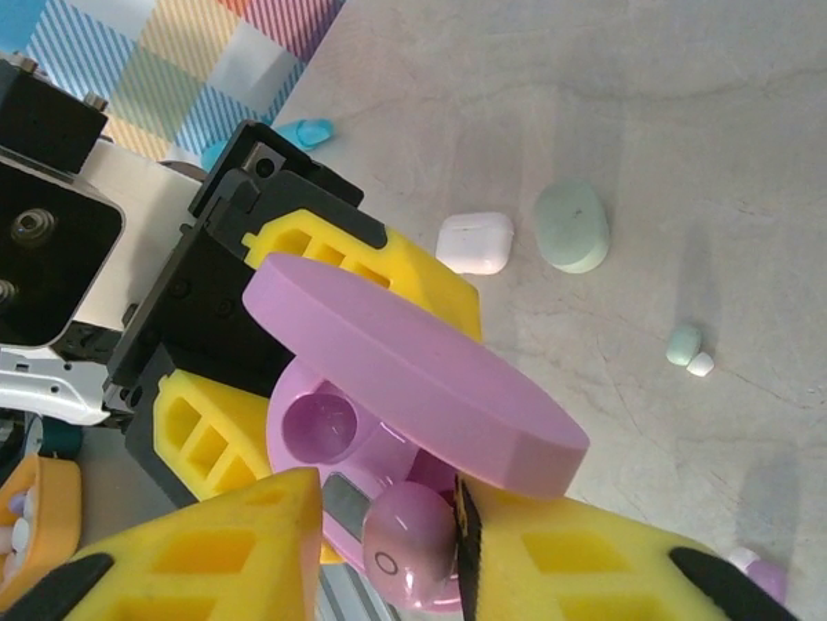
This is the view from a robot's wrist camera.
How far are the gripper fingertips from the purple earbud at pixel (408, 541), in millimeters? 13 millimeters
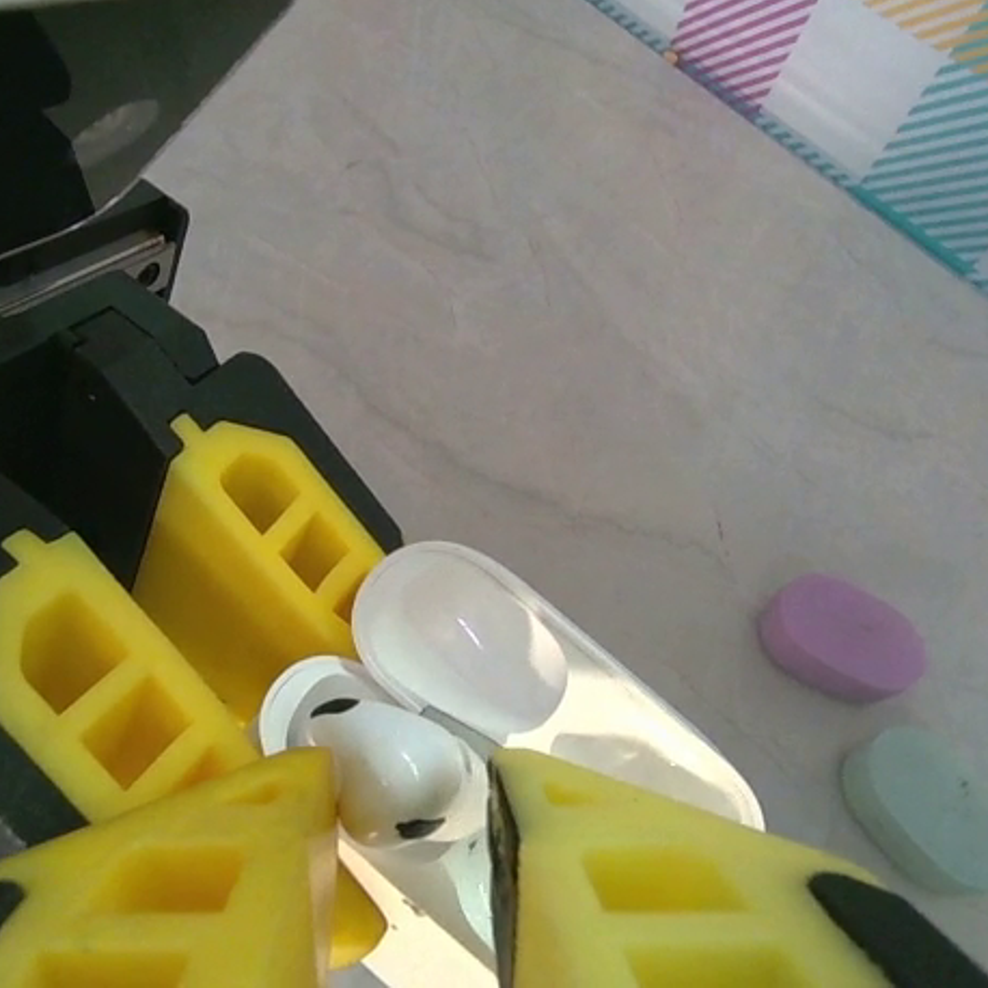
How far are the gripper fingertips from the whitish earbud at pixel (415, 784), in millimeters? 4 millimeters
